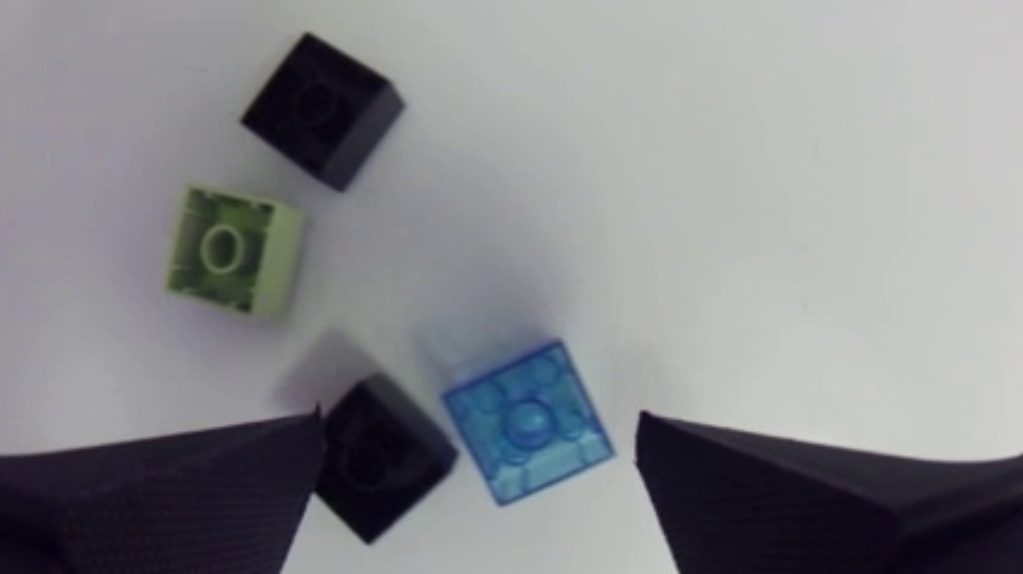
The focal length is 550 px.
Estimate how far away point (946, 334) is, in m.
0.138
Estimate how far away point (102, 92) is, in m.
0.163
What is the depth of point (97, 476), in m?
0.049
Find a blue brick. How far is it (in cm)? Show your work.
Location: (522, 411)
Edges: (470, 451), (588, 396)
Span in pixels = √((588 - 470)² + (451 - 396)²) = 130 px
True span ≈ 3.1 cm
Depth = focal length · true span / span in pixels = 550 · 3.1 / 130 = 13.1 cm
